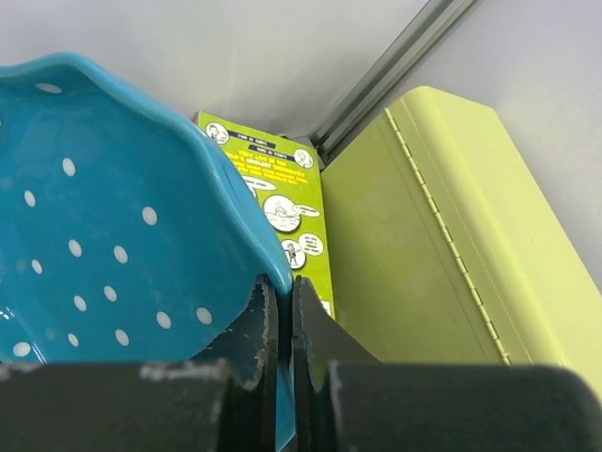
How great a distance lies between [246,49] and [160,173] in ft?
0.76

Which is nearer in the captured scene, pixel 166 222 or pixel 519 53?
pixel 166 222

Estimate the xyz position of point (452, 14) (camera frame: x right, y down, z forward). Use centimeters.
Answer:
(14.6, -20.5, 42.6)

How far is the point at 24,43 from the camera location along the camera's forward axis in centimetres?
24.2

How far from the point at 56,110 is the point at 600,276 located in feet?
1.50

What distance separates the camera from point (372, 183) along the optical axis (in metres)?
0.39

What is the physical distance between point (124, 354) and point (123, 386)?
17.4cm

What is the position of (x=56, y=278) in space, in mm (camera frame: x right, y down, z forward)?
(-112, 24, 197)

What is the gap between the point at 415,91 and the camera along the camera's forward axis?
13.98 inches

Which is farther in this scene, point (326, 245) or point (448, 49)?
point (448, 49)

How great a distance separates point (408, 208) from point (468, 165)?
2.18 inches

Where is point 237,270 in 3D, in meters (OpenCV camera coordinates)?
(-0.022, 0.015, 0.150)

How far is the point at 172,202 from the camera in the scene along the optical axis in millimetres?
160

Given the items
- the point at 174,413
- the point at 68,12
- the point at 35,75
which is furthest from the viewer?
the point at 68,12

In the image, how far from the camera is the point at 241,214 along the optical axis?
135 millimetres

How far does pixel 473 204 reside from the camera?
322 mm

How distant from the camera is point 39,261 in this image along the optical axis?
0.20m

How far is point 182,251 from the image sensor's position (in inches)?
6.44

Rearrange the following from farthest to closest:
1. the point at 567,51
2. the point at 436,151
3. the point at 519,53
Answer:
the point at 519,53
the point at 567,51
the point at 436,151

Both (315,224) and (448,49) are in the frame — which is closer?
(315,224)

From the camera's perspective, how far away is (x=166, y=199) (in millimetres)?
161

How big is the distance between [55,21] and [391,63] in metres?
0.35

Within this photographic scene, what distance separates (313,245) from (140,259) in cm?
23.7
